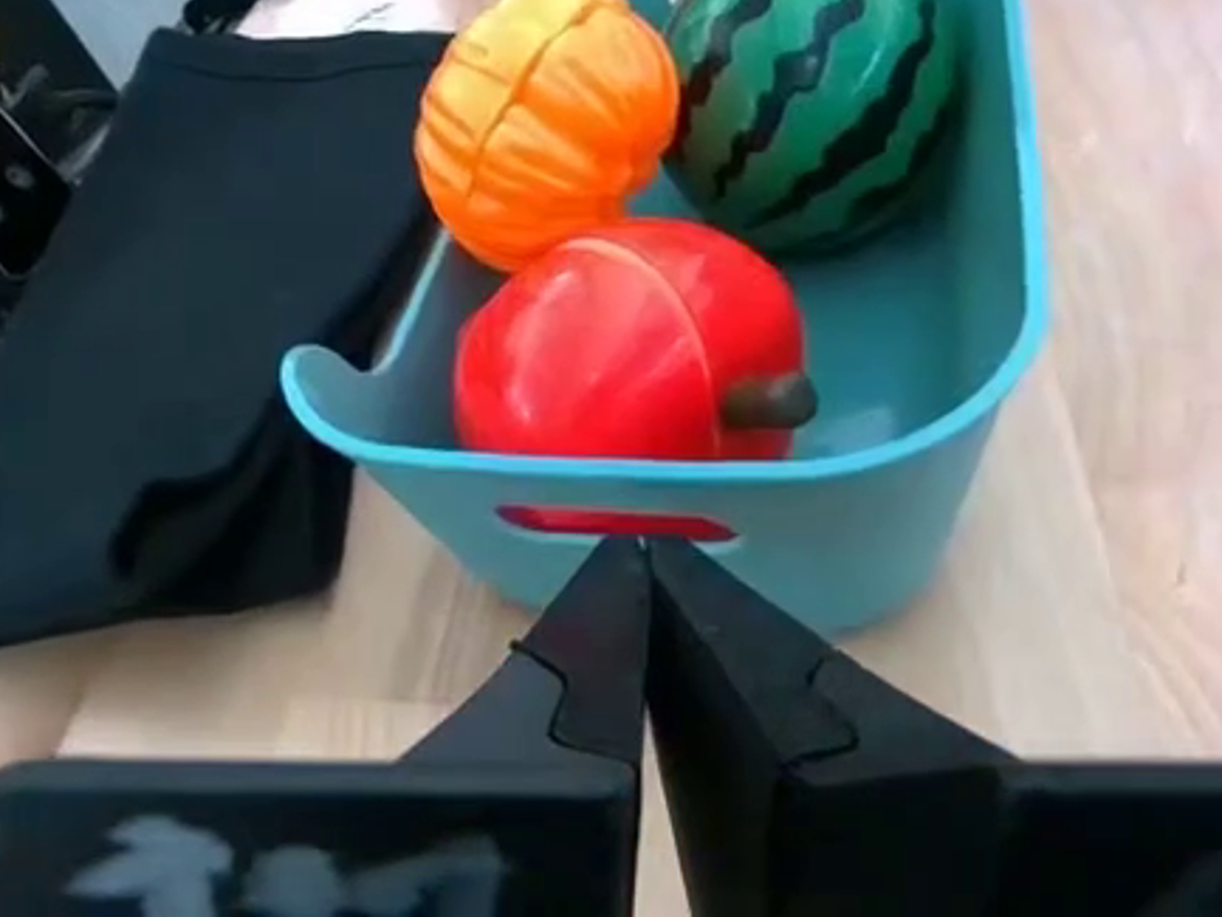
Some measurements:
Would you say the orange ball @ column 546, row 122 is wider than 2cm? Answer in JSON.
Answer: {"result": true}
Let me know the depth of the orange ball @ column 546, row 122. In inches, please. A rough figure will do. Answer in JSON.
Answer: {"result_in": 6}
